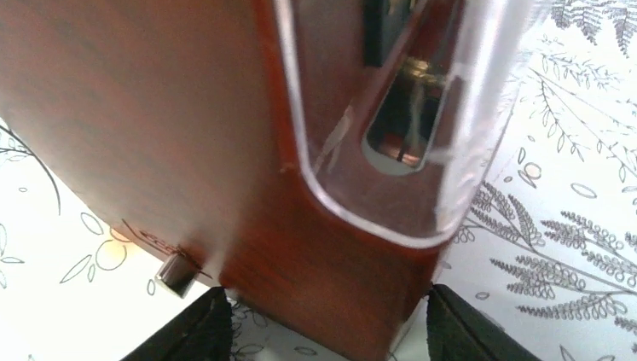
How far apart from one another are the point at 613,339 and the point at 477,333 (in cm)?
5.8

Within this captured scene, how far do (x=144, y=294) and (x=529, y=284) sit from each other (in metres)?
0.109

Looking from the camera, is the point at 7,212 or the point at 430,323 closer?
the point at 430,323

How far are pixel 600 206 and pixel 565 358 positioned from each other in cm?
5.1

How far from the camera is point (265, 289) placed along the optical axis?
3.20 inches

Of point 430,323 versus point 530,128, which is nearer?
point 430,323

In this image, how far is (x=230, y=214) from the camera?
6.2cm

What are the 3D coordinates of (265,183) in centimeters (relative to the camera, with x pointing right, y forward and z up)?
(-0.7, 5.0, 0.0)

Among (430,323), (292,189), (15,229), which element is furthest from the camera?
(15,229)

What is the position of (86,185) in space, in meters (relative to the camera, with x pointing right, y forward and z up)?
(-0.057, 0.090, -0.001)

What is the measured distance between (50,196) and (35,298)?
0.109 ft

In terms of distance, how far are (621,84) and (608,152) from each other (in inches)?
1.46

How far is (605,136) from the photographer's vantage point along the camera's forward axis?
0.128m

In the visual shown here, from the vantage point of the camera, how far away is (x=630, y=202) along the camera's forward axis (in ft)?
0.377

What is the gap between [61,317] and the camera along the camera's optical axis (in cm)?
10.0

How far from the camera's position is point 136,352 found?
2.47 inches

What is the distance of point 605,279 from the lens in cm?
10.3

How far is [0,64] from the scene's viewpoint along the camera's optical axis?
0.063m

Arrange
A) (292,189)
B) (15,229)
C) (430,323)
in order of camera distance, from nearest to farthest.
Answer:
(292,189) < (430,323) < (15,229)

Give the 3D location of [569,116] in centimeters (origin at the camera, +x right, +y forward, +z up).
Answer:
(9.3, 13.3, 2.4)

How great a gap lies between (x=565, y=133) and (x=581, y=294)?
0.058m

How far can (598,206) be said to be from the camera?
114mm
